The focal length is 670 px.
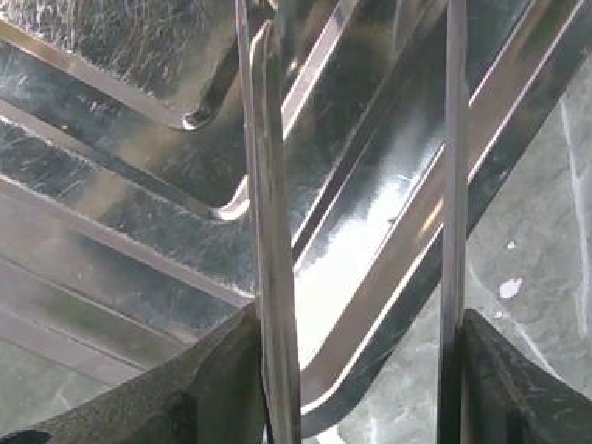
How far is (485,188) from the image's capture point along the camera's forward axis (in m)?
0.205

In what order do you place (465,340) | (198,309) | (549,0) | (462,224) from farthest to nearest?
(198,309) → (462,224) → (549,0) → (465,340)

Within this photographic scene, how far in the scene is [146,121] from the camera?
20.9cm

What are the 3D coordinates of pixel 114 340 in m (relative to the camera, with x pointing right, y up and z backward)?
(-0.059, -0.039, -0.231)

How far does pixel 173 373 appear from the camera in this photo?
105mm

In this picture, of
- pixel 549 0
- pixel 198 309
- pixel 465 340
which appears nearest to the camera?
pixel 465 340

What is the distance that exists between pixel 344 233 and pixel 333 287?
1.9cm

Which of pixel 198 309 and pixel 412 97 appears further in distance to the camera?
pixel 198 309

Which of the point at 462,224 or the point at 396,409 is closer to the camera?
the point at 462,224

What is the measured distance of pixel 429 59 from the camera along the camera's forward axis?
7.70 inches

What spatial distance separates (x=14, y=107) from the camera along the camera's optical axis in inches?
8.33

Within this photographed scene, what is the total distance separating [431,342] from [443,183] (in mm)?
57

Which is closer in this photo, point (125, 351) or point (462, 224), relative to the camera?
point (462, 224)

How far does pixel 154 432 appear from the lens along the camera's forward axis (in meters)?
0.081

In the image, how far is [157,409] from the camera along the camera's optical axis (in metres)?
0.090

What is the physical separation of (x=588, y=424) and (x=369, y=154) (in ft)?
0.450

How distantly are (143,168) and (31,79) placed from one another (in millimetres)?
40

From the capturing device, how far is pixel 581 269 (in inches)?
8.40

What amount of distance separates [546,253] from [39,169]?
162mm

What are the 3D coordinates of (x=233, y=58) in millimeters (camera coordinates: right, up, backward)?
(-17, 48, -201)

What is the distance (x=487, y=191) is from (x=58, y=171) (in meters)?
0.132

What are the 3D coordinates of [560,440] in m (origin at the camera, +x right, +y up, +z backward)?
(0.030, -0.025, -0.073)

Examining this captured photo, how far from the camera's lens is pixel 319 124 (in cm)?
20.5
